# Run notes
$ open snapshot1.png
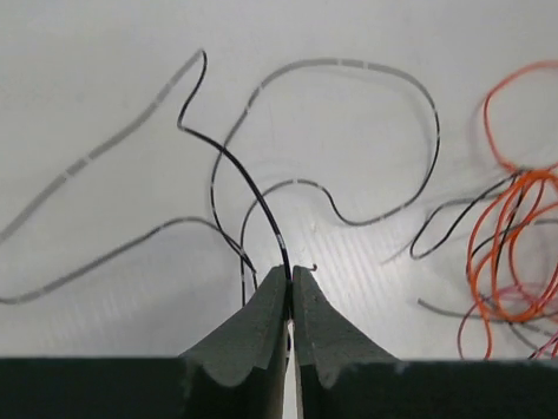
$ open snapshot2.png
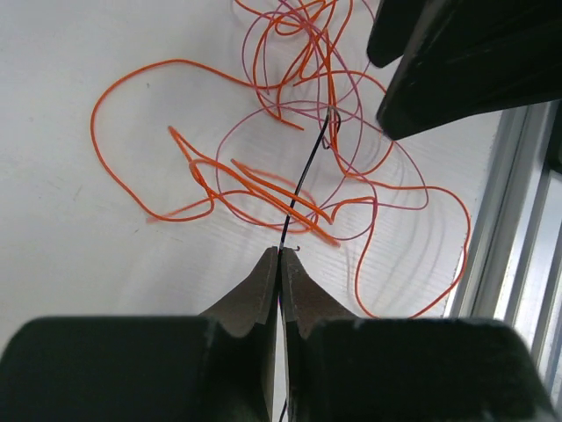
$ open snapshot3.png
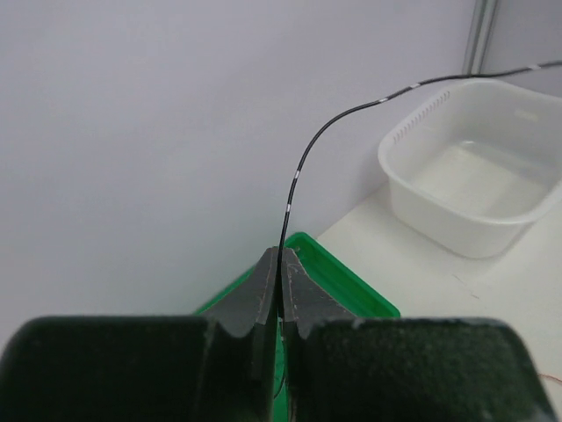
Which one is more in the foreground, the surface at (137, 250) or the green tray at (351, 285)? The surface at (137, 250)
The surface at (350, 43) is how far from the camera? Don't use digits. Forty-nine centimetres
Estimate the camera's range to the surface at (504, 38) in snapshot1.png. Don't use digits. Twenty-eight centimetres
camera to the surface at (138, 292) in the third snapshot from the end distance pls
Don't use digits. Twenty-three centimetres
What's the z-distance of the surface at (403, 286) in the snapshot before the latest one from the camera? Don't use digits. Twenty-four centimetres
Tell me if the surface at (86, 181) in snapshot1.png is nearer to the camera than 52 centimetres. Yes
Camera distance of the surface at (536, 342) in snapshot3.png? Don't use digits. Fifty-one centimetres
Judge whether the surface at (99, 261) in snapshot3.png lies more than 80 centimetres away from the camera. No
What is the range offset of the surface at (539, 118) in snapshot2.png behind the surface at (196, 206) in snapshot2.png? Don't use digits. Five centimetres
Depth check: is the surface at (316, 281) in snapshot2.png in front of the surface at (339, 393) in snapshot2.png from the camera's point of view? No
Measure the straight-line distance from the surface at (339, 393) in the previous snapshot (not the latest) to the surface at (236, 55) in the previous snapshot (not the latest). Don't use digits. Twenty-five centimetres
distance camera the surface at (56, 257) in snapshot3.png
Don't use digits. Forty centimetres
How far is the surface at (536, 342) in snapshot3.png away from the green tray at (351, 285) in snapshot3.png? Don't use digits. Twenty-nine centimetres
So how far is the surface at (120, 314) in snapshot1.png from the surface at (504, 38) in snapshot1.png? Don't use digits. Twenty-seven centimetres
